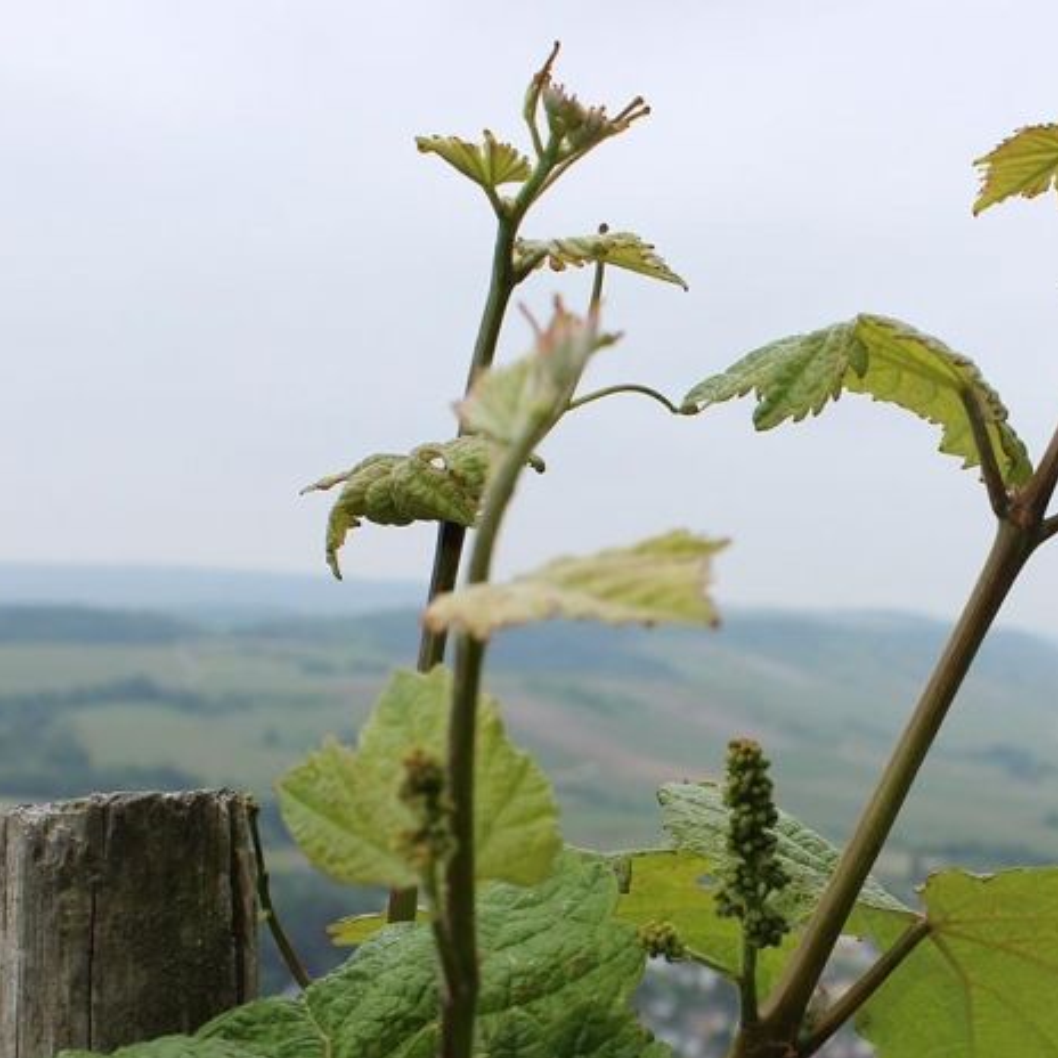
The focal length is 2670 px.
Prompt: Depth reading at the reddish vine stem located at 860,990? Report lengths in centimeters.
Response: 70.7 cm.

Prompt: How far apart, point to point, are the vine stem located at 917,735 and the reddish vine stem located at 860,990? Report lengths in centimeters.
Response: 6.9 cm.

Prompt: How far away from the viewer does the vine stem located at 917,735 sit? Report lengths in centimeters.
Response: 70.0 cm.

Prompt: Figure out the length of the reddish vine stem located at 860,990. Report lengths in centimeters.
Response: 4.9 cm.

